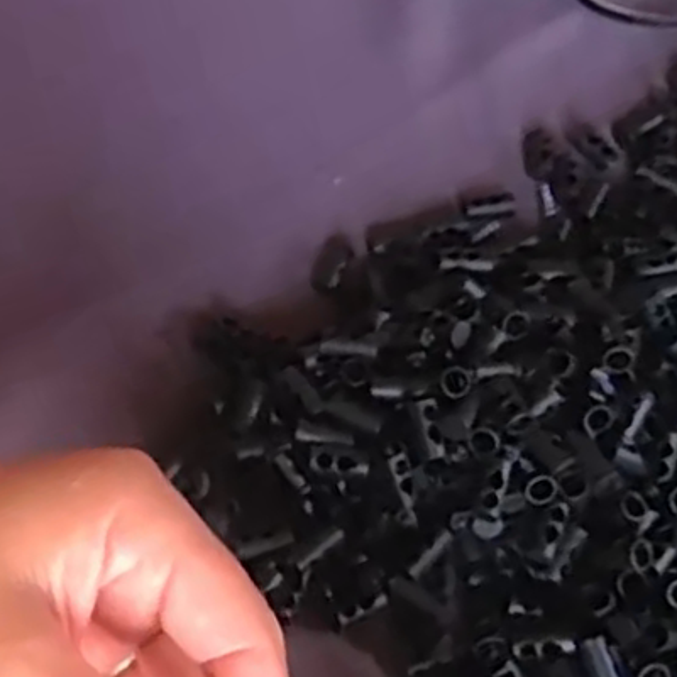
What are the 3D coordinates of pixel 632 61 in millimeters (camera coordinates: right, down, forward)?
(119, -112, 443)

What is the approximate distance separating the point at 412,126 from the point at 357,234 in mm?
51

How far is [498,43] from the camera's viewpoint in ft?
1.407

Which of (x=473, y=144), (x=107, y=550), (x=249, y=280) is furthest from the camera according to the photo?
(x=473, y=144)

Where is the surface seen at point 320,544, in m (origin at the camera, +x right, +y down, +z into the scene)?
(-0.005, 0.062, 0.319)

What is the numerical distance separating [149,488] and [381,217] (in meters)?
0.189

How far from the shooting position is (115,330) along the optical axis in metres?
0.349

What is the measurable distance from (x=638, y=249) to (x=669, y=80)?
0.318ft

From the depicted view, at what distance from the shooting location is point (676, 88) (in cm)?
43.2

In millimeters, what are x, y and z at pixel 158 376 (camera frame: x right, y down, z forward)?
(-60, 13, 348)

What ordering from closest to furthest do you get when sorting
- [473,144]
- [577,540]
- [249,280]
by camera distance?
[577,540] < [249,280] < [473,144]

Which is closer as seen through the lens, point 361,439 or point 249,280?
point 361,439

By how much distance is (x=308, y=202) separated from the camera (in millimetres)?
385

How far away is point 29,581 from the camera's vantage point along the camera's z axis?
0.686ft

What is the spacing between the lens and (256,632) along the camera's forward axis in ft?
0.742

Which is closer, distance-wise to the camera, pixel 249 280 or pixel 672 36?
pixel 249 280

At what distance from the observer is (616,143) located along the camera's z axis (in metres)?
0.421

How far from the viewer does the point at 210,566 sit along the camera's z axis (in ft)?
0.739

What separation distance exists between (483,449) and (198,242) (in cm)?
12.2

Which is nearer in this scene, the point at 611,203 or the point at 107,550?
the point at 107,550

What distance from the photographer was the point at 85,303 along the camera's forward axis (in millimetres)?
347

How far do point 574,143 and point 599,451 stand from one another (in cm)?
14.1

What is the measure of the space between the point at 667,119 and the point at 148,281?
21.1 centimetres
